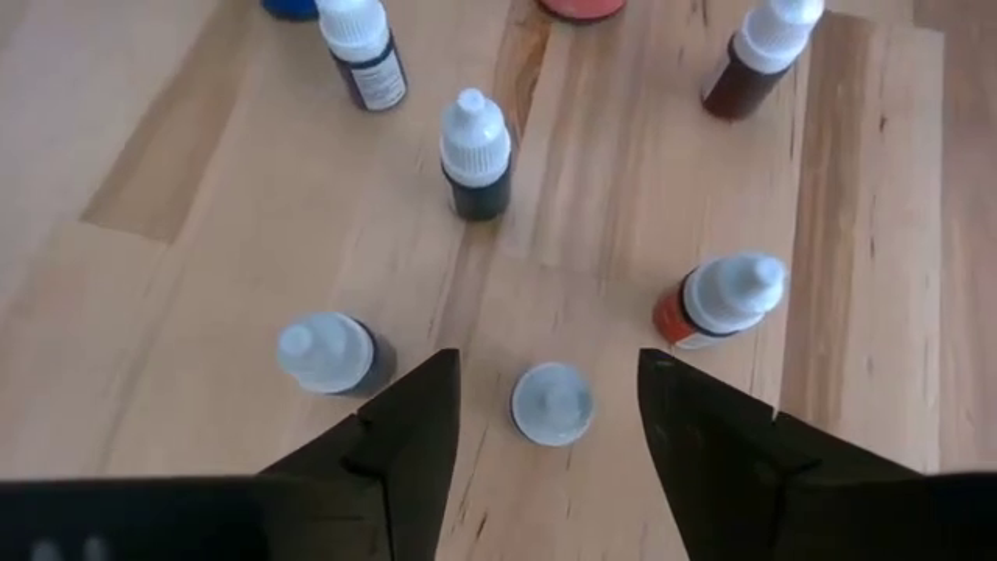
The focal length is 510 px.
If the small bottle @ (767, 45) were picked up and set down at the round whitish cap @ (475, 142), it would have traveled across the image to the left.
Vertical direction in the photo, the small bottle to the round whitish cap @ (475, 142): down.
